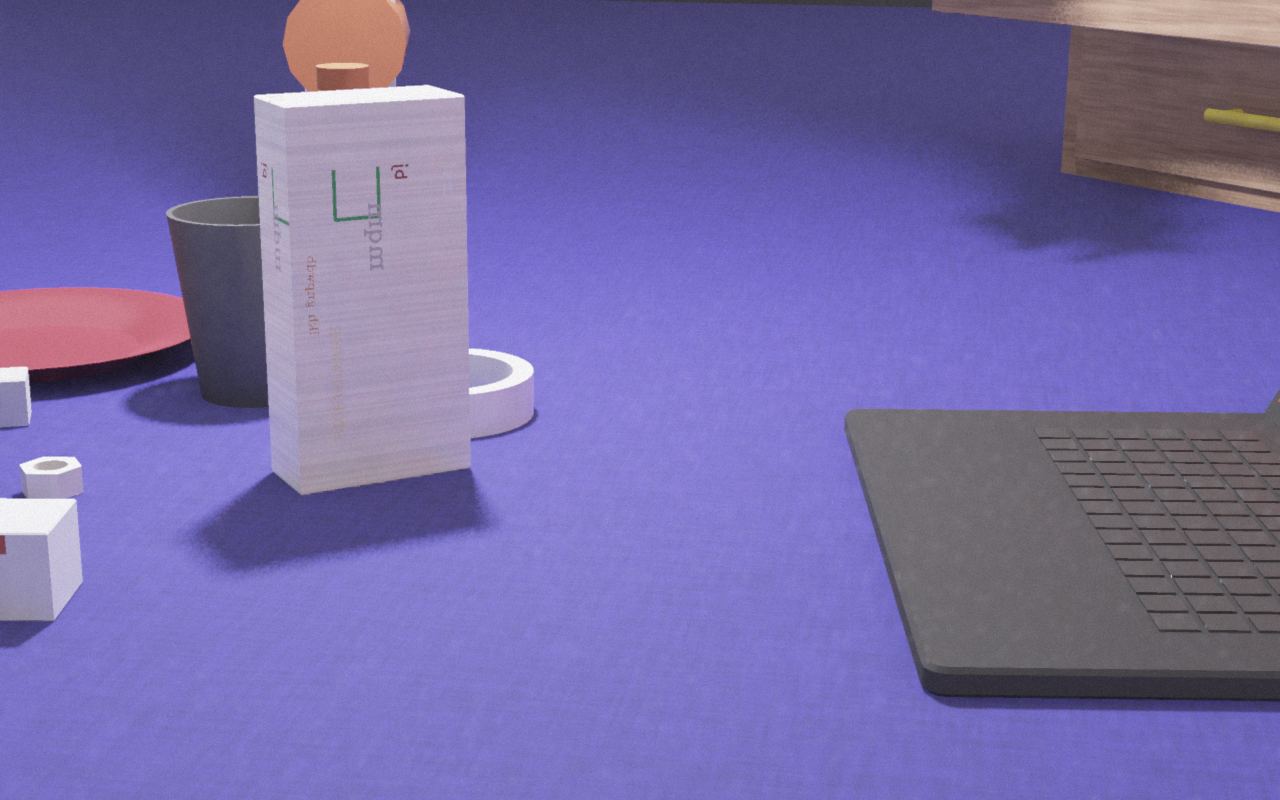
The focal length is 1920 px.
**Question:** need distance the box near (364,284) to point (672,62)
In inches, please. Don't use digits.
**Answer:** seventy-four inches

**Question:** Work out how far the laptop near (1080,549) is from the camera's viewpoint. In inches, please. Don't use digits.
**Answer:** thirty-two inches

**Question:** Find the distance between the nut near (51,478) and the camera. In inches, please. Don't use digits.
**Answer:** thirty-five inches

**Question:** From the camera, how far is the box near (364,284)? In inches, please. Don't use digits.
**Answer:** thirty-six inches

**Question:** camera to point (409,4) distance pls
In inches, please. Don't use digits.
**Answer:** one hundred forty-four inches

